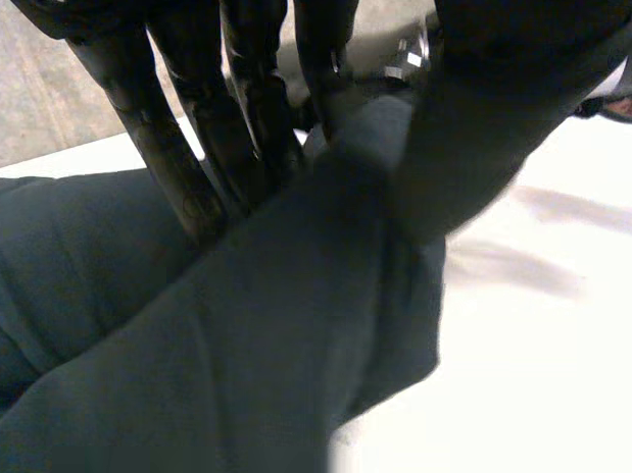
Q1. Can you tell how far the surface at (5, 139) is from the camera? In inches, please. Return JSON.
A1. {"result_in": 23.7}

Q2. What distance is the surface at (61, 68) from the camera at? In inches, please. Return JSON.
A2. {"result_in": 24.3}

Q3. Would you say the surface at (375, 13) or the surface at (47, 94) is farther from the camera? Return JSON.
A3. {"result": "surface at (375, 13)"}

Q4. Camera-to-surface at (80, 153) range? In inches, please. Return JSON.
A4. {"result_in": 25.2}

